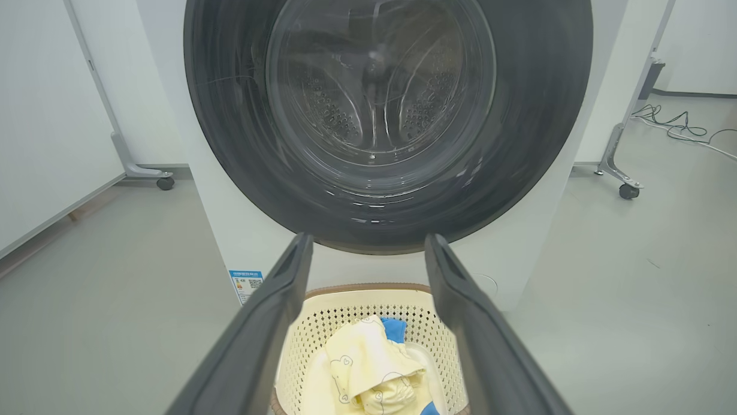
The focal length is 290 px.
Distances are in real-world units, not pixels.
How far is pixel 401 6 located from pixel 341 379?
525mm

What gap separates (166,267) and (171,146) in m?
0.579

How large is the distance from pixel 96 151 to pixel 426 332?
48.41 inches

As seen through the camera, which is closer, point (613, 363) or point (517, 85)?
point (517, 85)

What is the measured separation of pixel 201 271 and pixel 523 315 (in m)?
0.770

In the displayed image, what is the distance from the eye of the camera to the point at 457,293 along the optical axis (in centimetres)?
7.7

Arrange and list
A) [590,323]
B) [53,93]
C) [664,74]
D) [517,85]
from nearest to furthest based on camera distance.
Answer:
[517,85], [590,323], [53,93], [664,74]

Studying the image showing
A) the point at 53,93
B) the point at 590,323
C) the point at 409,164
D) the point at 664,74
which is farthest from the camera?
the point at 664,74

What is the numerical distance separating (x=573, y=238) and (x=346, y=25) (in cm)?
84.2

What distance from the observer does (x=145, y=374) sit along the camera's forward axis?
533mm

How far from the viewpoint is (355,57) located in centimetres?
39.2

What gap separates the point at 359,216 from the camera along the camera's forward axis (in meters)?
0.439

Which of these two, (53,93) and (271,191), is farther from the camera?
(53,93)

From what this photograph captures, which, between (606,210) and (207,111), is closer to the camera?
(207,111)

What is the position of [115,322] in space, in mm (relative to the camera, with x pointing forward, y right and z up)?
(625, -549, -250)

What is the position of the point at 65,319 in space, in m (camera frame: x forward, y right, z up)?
(0.631, -0.680, -0.251)

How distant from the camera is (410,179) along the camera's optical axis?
45.6 cm

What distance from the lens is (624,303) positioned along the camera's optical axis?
64.8cm

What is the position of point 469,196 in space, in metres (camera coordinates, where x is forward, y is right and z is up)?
(0.409, 0.139, 0.015)

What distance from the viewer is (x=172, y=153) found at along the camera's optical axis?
3.730 feet

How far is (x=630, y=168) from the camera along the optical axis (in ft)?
4.017

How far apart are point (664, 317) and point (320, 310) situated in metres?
0.726

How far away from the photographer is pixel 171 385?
0.513 meters
